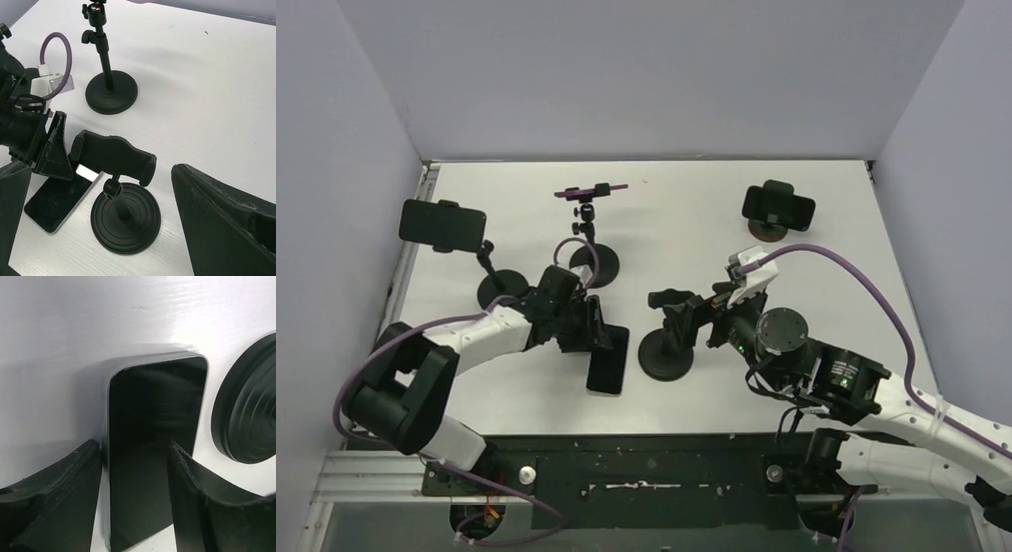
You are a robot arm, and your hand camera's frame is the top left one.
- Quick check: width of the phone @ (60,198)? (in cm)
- 10.7 cm
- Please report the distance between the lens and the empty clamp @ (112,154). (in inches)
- 9.1 in
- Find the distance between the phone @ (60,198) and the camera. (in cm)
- 43.1 cm
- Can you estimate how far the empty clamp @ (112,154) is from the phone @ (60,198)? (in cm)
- 23.4 cm
